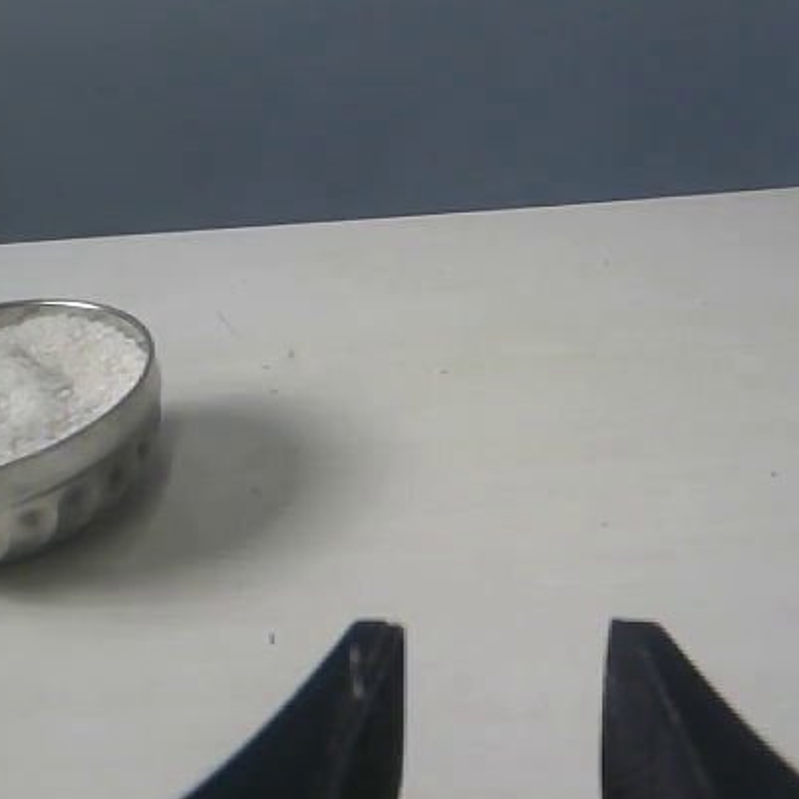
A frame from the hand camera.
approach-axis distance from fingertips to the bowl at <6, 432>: 25.2 cm.
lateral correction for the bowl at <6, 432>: Left.
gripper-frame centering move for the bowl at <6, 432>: 18.9 cm left, 6.1 cm down.
